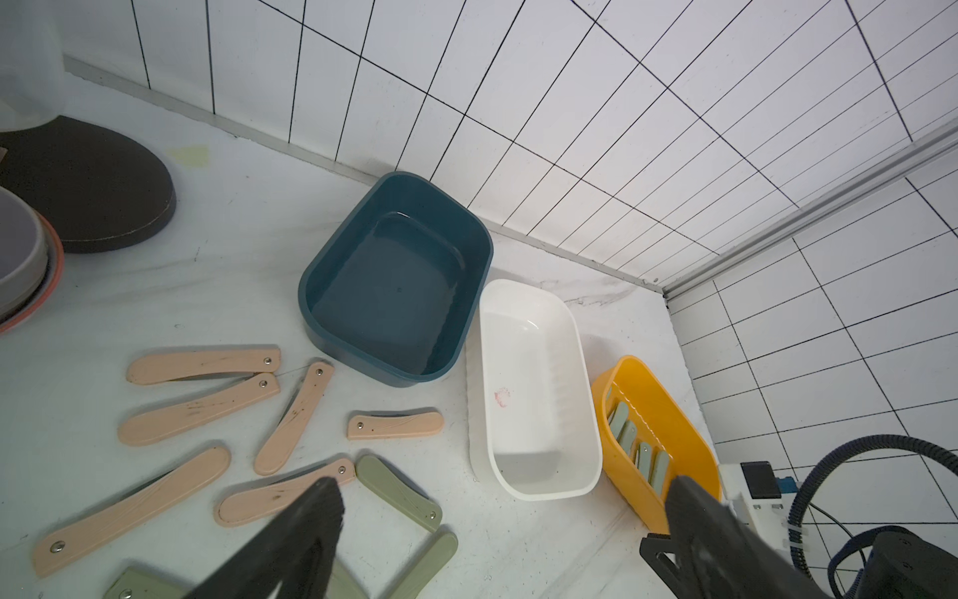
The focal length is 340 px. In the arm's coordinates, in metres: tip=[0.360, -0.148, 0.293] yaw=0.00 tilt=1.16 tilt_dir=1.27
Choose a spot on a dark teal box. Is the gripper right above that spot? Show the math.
Dark teal box: at (321, 270)
Spot straight below the gripper: (314, 527)
Gap right in the picture ~ -0.058 m (measured parallel to the ground, though from here the point appears right of the landing spot)
Gap up in the picture ~ 0.195 m
Picture right, in the arm's axes = (cos(yaw), sin(yaw)) = (cos(0.00), sin(0.00)) = (1.000, 0.000)
Picture up, in the arm's axes = (-sin(yaw), cos(yaw)) = (0.000, 1.000)
Move = gap right * picture right + gap up * picture up = -0.058 * (1.000, 0.000) + 0.195 * (0.000, 1.000) = (-0.058, 0.195) m
Goal = tip + move = (0.360, -0.148) + (-0.058, 0.195) = (0.302, 0.047) m
Length of the move = sqrt((-0.058)**2 + 0.195**2) = 0.203 m
Lined up (within 0.02 m)? 0.203 >= 0.02, so no
